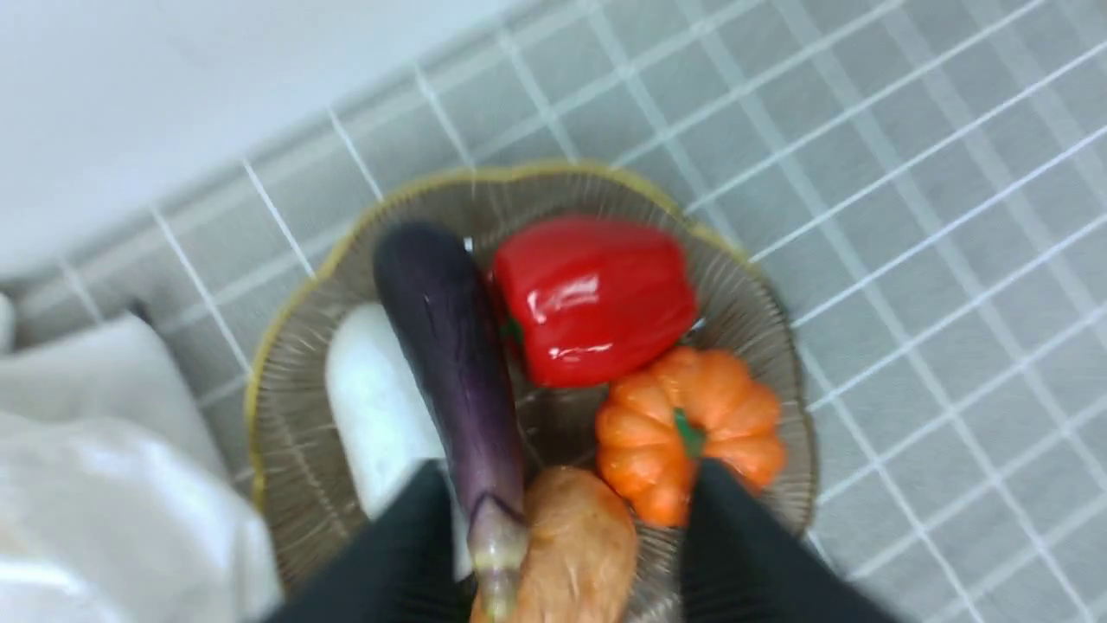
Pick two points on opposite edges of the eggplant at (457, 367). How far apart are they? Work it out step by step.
Real span ≈ 14.2 cm
Edges: (408, 222), (523, 558)
Span in the image = √((523 − 408)² + (558 − 222)²) = 355 px
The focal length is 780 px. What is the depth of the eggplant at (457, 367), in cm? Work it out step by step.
Depth = focal length × real span / span in the image = 780 × 14.2 / 355 = 31.2 cm
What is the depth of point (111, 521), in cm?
27.8
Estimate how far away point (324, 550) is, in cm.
32.8
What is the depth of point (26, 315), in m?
0.368
